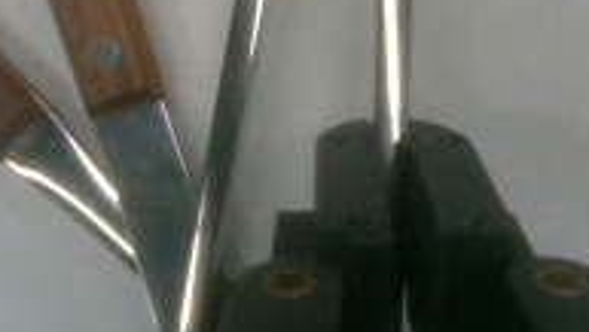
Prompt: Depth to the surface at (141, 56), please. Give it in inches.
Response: The surface at (141, 56) sits about 4.6 in away.

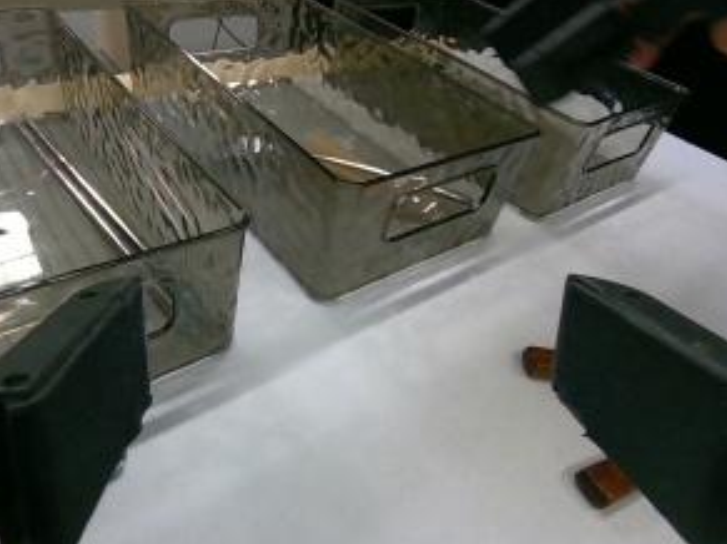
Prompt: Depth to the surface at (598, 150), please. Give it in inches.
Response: The surface at (598, 150) sits about 15.7 in away.

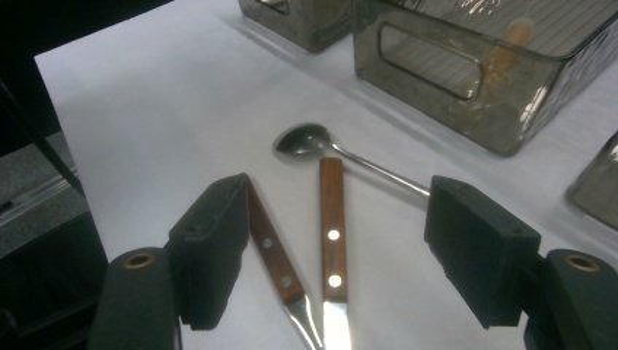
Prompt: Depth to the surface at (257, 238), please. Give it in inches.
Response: The surface at (257, 238) sits about 7.6 in away.

